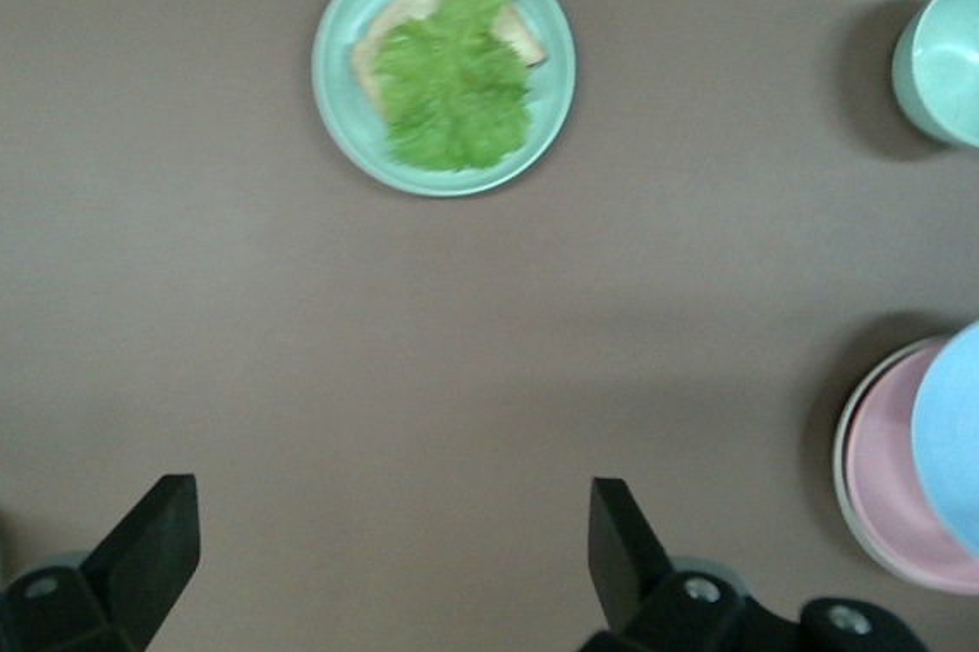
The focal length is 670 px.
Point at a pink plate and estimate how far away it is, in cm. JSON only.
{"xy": [888, 515], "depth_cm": 50.4}
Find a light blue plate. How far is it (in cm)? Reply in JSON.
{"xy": [351, 120], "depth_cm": 51.8}
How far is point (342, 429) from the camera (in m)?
0.526
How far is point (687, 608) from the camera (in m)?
0.101
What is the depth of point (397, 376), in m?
0.529
